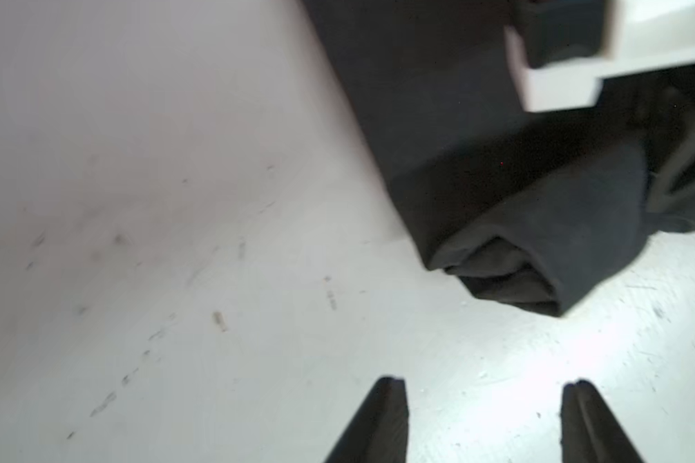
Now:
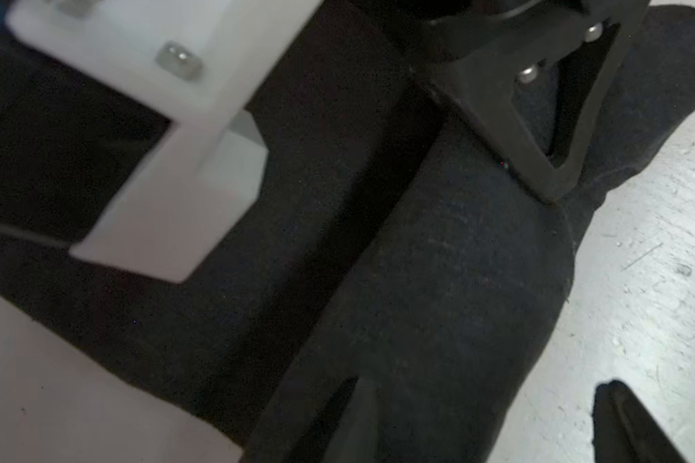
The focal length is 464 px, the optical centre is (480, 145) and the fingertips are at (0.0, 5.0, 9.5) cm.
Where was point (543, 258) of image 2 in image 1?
[619, 243]
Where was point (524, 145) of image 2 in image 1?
[672, 172]
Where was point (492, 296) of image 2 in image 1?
[589, 240]
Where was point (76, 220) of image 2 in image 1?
[535, 59]
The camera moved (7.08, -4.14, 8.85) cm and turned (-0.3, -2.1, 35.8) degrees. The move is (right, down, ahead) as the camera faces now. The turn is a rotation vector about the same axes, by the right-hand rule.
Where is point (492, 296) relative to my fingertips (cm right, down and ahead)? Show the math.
Match in image 1: (589, 240)
Lens distortion: small
Corrected for the turn = (589, 240) rotated by (0.3, 2.1, -35.8) degrees = (641, 151)
Shift in x = 641 - 492 = 149 px
Pixels from centre = 641 - 480 = 161 px
Depth = (focal length * move right - pixels from centre * move ahead) / shift = (464 * 7.08 - 161 * 8.85) / 149 = (3285.12 - 1424.85) / 149 = 1860.27 / 149 = 12.5 cm
Right of the camera ≈ 0.3 cm
Down from the camera ≈ 3.9 cm
Offset = (right, down, depth) - fingertips = (0.3, 3.9, 12.5) - (0.0, 5.0, 9.5) = (0.3, -1.1, 3.0) cm
If I closed now, would that point be between the fingertips? no
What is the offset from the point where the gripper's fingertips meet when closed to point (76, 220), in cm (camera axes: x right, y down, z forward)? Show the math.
Match in image 1: (535, 59)
Lens distortion: small
Corrected for the turn = (535, 59) rotated by (0.3, 2.1, -35.8) degrees = (489, 35)
Shift in x = 489 - 76 = 413 px
Pixels from centre = 489 - 480 = 9 px
Depth = (focal length * move right - pixels from centre * move ahead) / shift = (464 * 7.08 - 9 * 8.85) / 413 = (3285.12 - 79.65) / 413 = 3205.47 / 413 = 7.8 cm
Right of the camera = (x - centre x) * depth / focal length = (76 - 480) * 7.8 / 464 = -6.8 cm
Down from the camera = (y - centre y) * depth / focal length = (220 - 145) * 7.8 / 464 = 1.3 cm
Offset = (right, down, depth) - fingertips = (-6.8, 1.3, 7.8) - (0.0, 5.0, 9.5) = (-6.8, -3.7, -1.7) cm
If I closed now, would that point be between the fingertips? no
